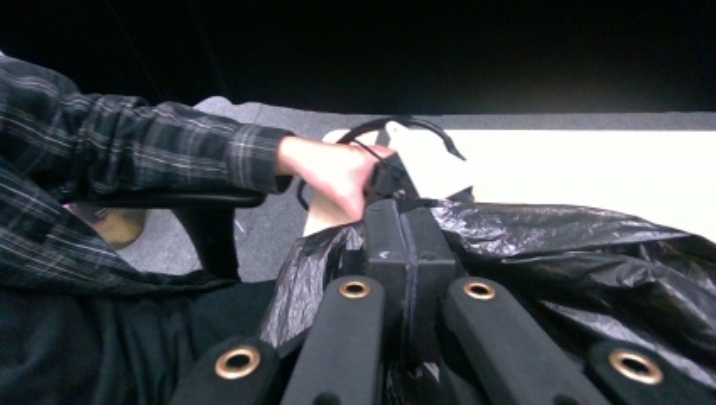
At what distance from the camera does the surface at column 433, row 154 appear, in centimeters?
30.4 centimeters or so.
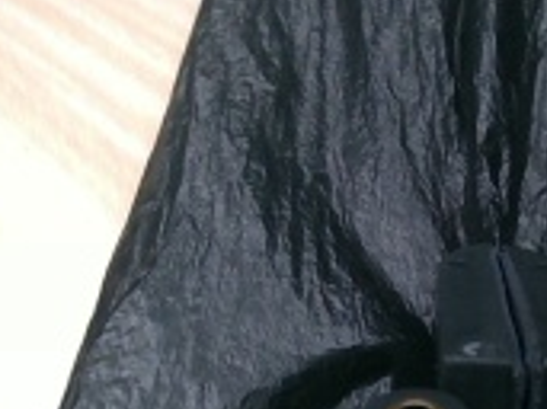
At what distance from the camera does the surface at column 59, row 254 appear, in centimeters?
13.4 centimeters or so.
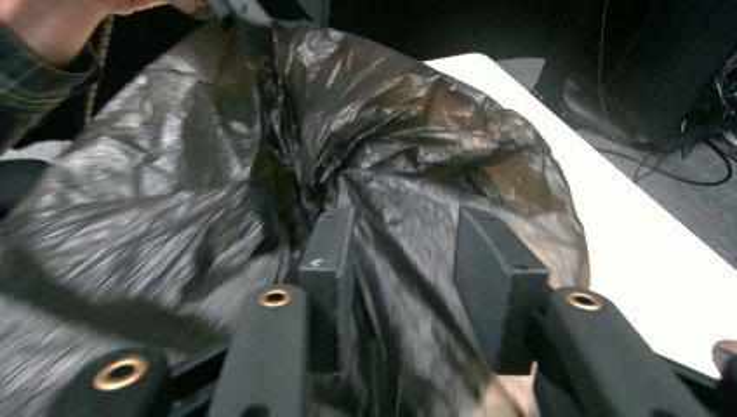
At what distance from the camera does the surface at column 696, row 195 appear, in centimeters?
139.0 centimeters or so.
